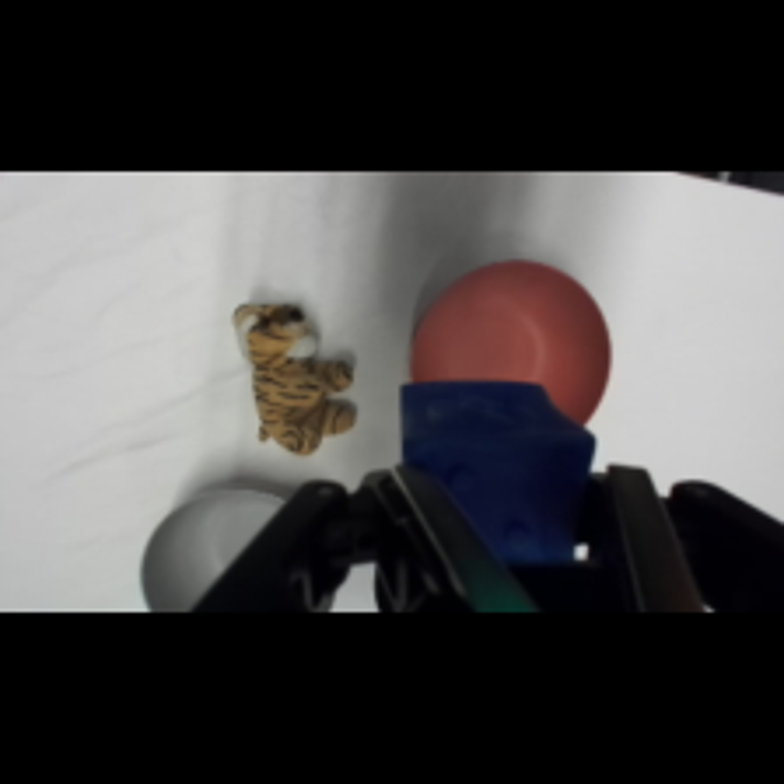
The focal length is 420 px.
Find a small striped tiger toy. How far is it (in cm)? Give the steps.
Location: (295, 411)
Opposite edges: (284, 307), (315, 448)
Apparent size = √((315 - 284)² + (448 - 307)²) = 144 px
True size ≈ 12.4 cm
Depth = focal length · true size / apparent size = 420 · 12.4 / 144 = 36.2 cm
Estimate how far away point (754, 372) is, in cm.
44.9
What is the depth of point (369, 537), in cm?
10.8
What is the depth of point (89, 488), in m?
0.425
